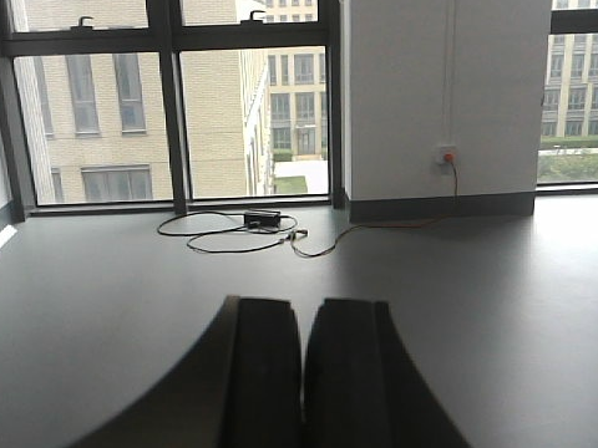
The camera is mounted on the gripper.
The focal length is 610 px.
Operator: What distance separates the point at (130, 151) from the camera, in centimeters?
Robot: 293.9 centimeters
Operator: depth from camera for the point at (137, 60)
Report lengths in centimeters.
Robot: 280.3 centimeters
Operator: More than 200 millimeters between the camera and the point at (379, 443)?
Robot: No
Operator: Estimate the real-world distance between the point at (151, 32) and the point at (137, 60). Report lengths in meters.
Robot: 0.146 meters
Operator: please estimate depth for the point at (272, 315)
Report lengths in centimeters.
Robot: 11.0 centimeters
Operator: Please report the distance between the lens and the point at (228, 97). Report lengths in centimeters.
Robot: 287.1 centimeters
